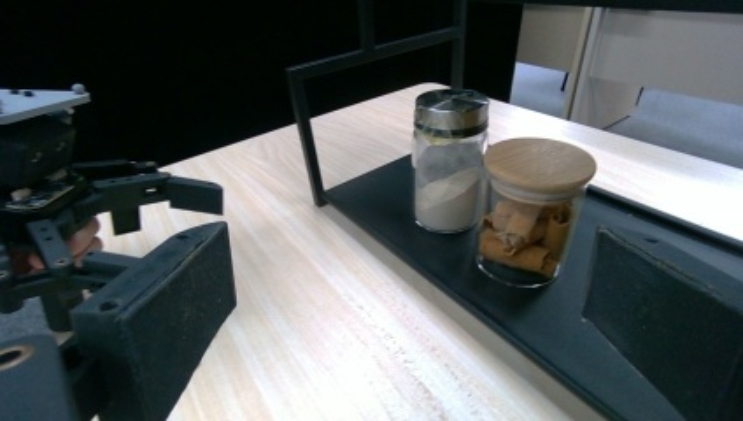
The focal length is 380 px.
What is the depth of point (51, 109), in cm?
26.9
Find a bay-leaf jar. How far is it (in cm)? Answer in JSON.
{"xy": [540, 171], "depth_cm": 26.5}
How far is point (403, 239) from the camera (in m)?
0.376
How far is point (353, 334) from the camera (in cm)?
30.1
